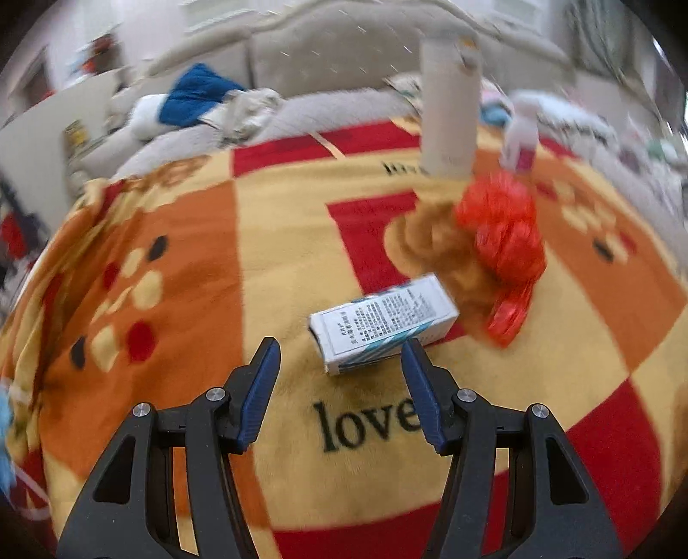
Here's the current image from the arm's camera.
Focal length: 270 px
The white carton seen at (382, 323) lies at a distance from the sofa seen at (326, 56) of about 1467 mm.
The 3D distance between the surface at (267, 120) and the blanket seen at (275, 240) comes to 937 mm.
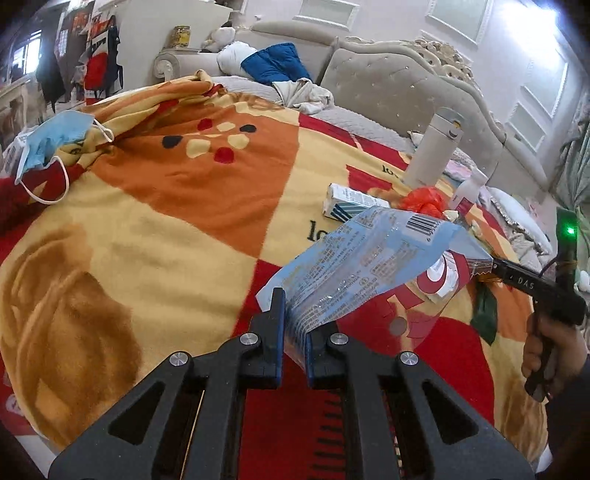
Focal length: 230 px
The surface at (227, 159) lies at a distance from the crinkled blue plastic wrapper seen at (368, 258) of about 225 mm.
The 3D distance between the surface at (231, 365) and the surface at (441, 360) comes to 188 mm.
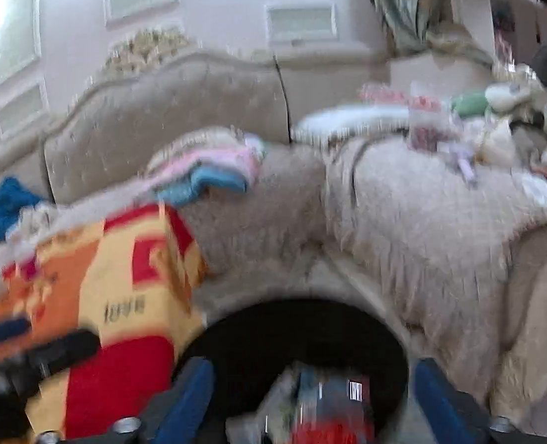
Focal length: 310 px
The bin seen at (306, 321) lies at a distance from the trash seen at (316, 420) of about 107 mm.
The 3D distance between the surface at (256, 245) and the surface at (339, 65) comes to 1317 mm.
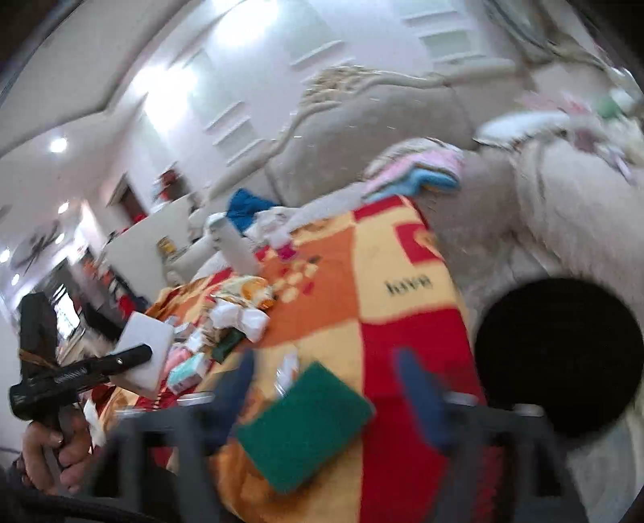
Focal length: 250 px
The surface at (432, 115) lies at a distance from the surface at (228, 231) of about 1490 mm.
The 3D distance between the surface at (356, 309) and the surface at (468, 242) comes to 993 mm.
